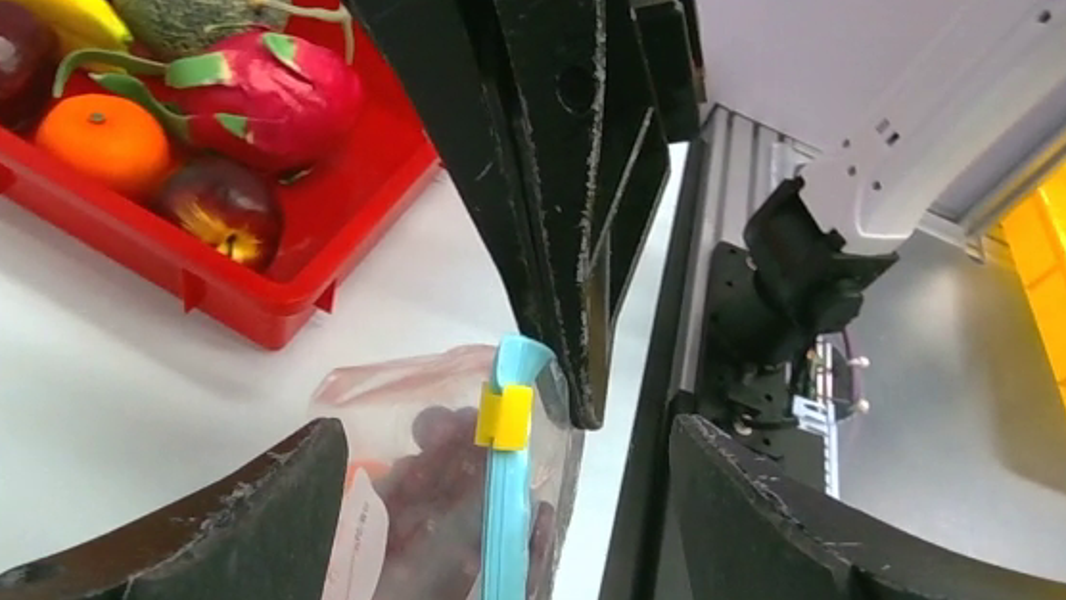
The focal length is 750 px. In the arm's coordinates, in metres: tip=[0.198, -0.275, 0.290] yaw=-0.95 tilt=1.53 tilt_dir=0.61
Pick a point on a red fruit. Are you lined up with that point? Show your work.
Red fruit: pixel (215, 198)
Where the gripper would land if it went straight down: (491, 465)
Offset right in the image ≈ -0.122 m
Offset up in the image ≈ 0.259 m
Image right, in the arm's axes = (cos(yaw), sin(yaw)) = (cos(-0.95), sin(-0.95)) = (0.582, -0.813)
Image up, in the arm's axes = (-sin(yaw), cos(yaw)) = (0.813, 0.582)
Move = offset right × image right + offset up × image up = -0.122 × (0.582, -0.813) + 0.259 × (0.813, 0.582) = (0.140, 0.250) m
Goal = tip + move = (0.198, -0.275) + (0.140, 0.250) = (0.338, -0.025) m
Length of the move = √(0.140² + 0.250²) = 0.287 m
Lined up (within 0.02 m)? 0.287 ≥ 0.02, so no
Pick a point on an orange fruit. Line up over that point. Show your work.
Orange fruit: pixel (100, 133)
Where the gripper would land if it went straight down: (491, 465)
Offset right in the image ≈ -0.202 m
Offset up in the image ≈ 0.308 m
Image right, in the arm's axes = (cos(yaw), sin(yaw)) = (cos(-0.95), sin(-0.95)) = (0.582, -0.813)
Image up, in the arm's axes = (-sin(yaw), cos(yaw)) = (0.813, 0.582)
Move = offset right × image right + offset up × image up = -0.202 × (0.582, -0.813) + 0.308 × (0.813, 0.582) = (0.133, 0.343) m
Goal = tip + move = (0.198, -0.275) + (0.133, 0.343) = (0.331, 0.068) m
Length of the move = √(0.133² + 0.343²) = 0.368 m
Lined up before the move (within 0.02 m)? 0.368 ≥ 0.02, so no
